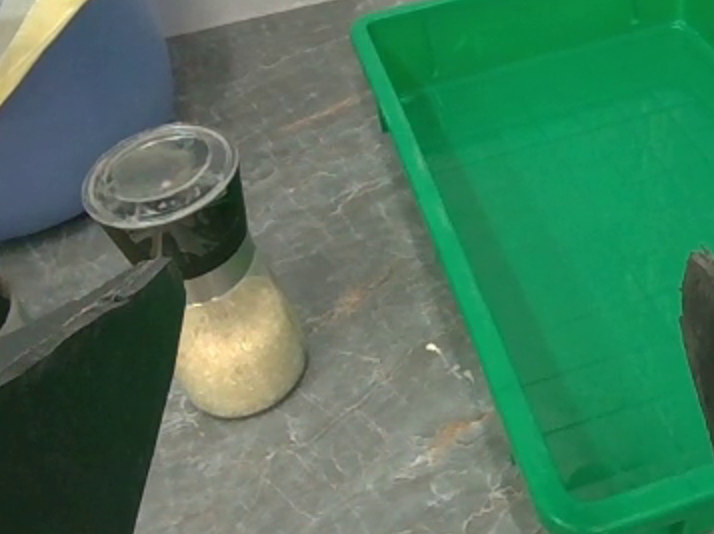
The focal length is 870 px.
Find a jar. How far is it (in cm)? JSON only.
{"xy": [161, 193], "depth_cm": 33.4}
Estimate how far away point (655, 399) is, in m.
0.385
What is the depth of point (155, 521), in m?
0.374
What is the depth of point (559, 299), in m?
0.436
